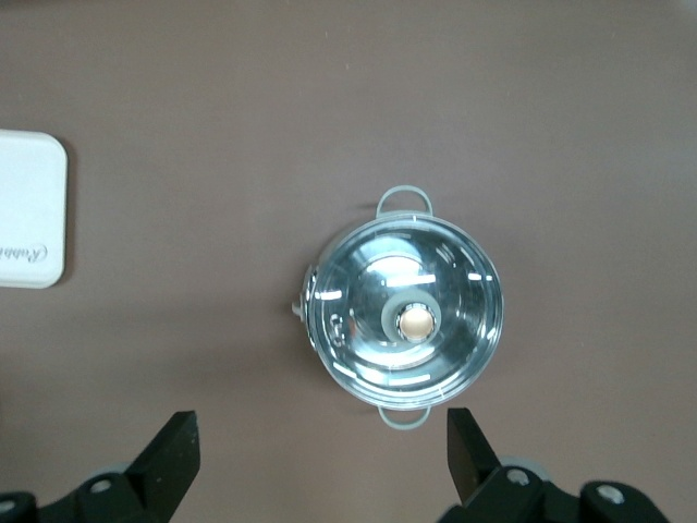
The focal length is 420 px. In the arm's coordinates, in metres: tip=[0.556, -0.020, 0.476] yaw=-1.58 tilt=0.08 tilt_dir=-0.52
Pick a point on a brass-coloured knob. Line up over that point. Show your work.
Brass-coloured knob: at (416, 323)
Going straight down, the gripper lands at: (328, 294)
Gap right in the picture ≈ 0.096 m
Gap up in the picture ≈ -0.021 m
Picture right, in the arm's axes = (cos(yaw), sin(yaw)) = (cos(-1.58), sin(-1.58)) = (-0.009, -1.000)
Picture up, in the arm's axes = (-sin(yaw), cos(yaw)) = (1.000, -0.009)
Move = gap right × picture right + gap up × picture up = 0.096 × (-0.009, -1.000) + (-0.021) × (1.000, -0.009) = (-0.022, -0.096) m
Goal = tip + move = (0.556, -0.020) + (-0.022, -0.096) = (0.534, -0.116) m
Length of the move = √((-0.022)² + (-0.096)²) = 0.098 m
Lined up to begin with (within 0.02 m)? 0.098 ≥ 0.02, so no
